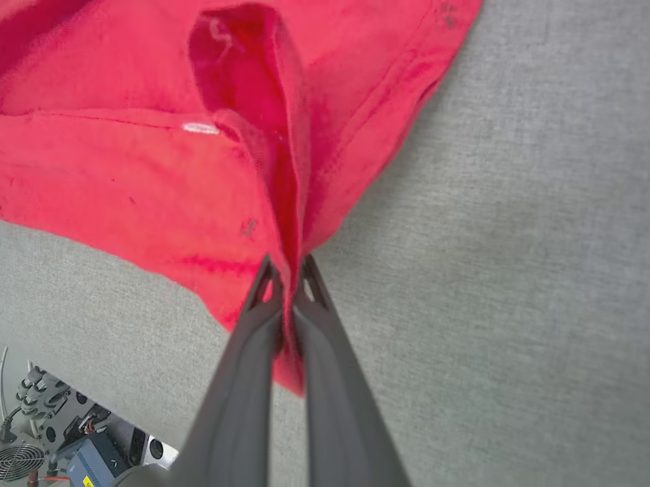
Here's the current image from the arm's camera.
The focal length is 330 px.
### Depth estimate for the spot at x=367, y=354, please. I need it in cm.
Approximately 15.4 cm.

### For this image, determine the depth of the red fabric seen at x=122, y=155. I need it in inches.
Approximately 6.7 in.

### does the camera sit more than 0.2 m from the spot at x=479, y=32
Nope.

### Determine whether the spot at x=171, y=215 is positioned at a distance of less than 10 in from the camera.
Yep.

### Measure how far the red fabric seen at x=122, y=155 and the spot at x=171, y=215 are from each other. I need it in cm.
Approximately 4.4 cm.

